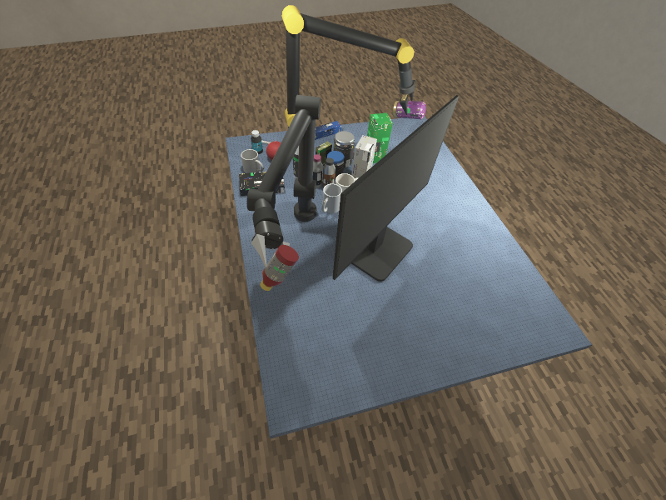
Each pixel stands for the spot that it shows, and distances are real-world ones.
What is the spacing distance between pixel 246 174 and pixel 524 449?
1695 mm

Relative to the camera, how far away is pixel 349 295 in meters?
1.15

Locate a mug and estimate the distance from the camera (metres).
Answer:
(330, 201), 1.312 metres

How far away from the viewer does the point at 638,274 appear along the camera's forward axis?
219.8 cm

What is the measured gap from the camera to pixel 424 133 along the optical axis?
95.7cm

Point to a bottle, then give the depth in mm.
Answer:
(329,172), 1371 mm

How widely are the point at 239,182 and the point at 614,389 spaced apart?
2044 mm

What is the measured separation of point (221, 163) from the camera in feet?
8.57

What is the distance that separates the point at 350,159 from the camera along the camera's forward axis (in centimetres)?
150.2

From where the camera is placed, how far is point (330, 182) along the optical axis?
141.4 cm

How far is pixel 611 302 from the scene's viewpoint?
6.763 ft

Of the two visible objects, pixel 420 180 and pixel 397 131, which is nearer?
pixel 420 180

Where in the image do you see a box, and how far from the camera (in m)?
[327, 130], 1.634 m

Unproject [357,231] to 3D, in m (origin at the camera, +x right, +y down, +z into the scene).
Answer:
(0.066, -0.050, 0.945)

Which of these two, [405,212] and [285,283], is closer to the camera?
[285,283]

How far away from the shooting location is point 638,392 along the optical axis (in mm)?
1751

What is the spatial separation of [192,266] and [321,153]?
1.08m

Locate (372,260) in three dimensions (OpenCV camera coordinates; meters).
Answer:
(0.137, 0.036, 1.226)

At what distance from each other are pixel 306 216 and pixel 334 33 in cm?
63.1

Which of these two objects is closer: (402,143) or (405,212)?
(402,143)
